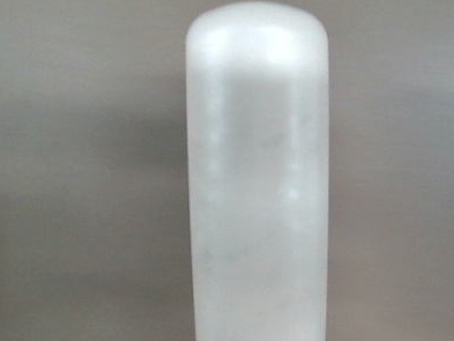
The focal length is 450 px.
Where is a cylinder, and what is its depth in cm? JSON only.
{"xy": [257, 54], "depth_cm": 10.0}
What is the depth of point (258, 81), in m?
0.100
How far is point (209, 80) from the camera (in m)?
0.101
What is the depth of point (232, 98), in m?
0.101
